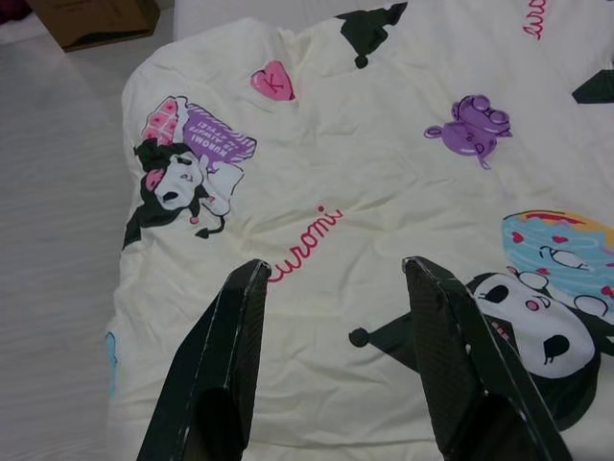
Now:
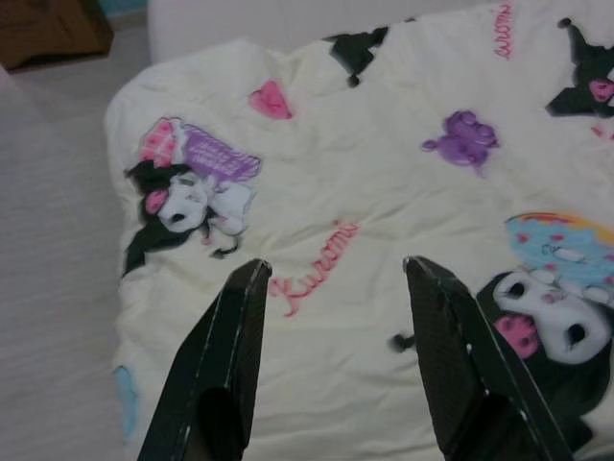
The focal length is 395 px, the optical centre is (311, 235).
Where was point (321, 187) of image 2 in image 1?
[312, 172]
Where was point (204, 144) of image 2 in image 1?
[204, 124]
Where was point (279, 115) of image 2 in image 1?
[281, 97]
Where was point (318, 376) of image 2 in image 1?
[278, 362]
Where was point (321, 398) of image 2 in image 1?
[277, 383]
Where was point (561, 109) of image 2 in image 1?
[591, 95]
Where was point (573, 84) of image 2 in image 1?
[611, 66]
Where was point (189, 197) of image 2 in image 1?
[184, 176]
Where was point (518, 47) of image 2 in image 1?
[553, 23]
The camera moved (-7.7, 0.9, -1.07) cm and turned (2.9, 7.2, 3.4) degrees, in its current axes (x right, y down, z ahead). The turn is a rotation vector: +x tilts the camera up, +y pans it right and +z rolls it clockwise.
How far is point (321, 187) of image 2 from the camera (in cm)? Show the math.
Match in image 1: (312, 172)
Lens distortion: small
With the camera's turn undone = (312, 172) rotated by (-2.9, -7.2, -3.4) degrees = (259, 193)
Shift in x = 259 - 321 = -62 px
Pixels from centre = 259 - 311 = -52 px
Depth = (focal length · move right - pixels from centre · move ahead) / shift = (395 · (-7.7) - (-52) · (-1.07)) / (-62) = (-3041.5 - 55.64) / (-62) = -3097.14 / (-62) = 50.0 cm
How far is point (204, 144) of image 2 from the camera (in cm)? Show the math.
Match in image 1: (204, 124)
Lens distortion: small
With the camera's turn undone = (204, 124) rotated by (-2.9, -7.2, -3.4) degrees = (144, 149)
Shift in x = 144 - 204 = -60 px
Pixels from centre = 144 - 311 = -167 px
Depth = (focal length · move right - pixels from centre · move ahead) / shift = (395 · (-7.7) - (-167) · (-1.07)) / (-60) = (-3041.5 - 178.69) / (-60) = -3220.19 / (-60) = 53.7 cm
